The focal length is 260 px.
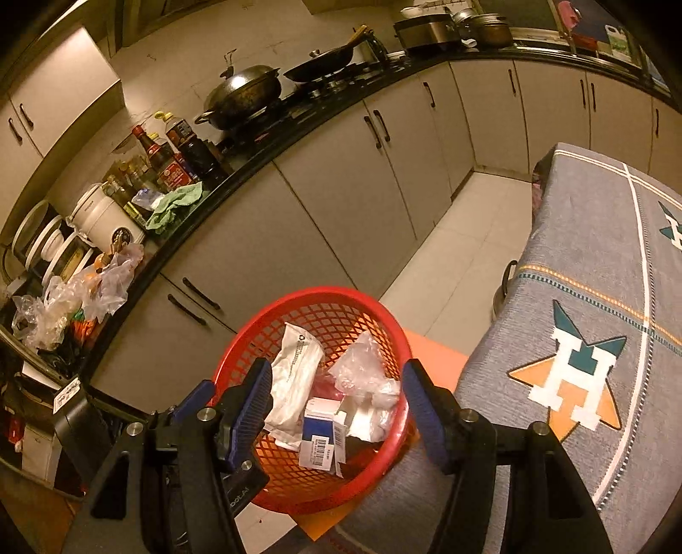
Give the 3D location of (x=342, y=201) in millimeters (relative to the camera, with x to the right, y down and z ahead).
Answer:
(18, -292, 784)

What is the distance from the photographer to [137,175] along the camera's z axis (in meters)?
0.597

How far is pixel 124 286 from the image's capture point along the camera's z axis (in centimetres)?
44.0

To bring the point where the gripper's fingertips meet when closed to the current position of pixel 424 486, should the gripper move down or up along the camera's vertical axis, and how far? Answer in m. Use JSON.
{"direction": "down", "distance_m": 0.079}

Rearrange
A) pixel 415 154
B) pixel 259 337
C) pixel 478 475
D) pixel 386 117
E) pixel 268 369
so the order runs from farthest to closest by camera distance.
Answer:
1. pixel 415 154
2. pixel 386 117
3. pixel 259 337
4. pixel 268 369
5. pixel 478 475

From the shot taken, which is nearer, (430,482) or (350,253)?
(430,482)

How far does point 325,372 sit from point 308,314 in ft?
0.212

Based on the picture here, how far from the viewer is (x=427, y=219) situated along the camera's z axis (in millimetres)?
1149

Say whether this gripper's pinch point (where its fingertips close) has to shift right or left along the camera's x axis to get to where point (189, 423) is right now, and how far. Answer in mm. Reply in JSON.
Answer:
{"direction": "left", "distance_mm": 48}

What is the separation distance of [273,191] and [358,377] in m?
0.566

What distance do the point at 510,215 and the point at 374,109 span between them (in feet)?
2.777

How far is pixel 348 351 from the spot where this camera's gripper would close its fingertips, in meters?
0.084

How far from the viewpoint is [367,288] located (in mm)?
1031

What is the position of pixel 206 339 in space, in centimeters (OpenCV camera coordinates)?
(-35.5, 12.1, 64.4)

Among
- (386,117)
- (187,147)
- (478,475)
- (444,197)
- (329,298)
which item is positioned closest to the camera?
(478,475)

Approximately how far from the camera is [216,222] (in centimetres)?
55.8

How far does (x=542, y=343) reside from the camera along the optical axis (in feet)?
0.446

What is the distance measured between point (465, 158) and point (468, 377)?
4.864ft

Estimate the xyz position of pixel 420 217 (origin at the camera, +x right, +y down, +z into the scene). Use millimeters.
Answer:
(377, -348, 1098)

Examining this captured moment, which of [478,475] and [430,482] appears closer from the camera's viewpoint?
[478,475]

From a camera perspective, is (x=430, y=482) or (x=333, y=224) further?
(x=333, y=224)

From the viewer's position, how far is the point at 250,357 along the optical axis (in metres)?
0.278

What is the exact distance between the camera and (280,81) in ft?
2.921

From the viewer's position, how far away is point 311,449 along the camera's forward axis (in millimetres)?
236

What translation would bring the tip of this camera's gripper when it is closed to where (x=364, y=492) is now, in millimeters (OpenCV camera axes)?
(18, 96, 8)

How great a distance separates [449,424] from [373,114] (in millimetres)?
918

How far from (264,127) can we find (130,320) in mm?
717
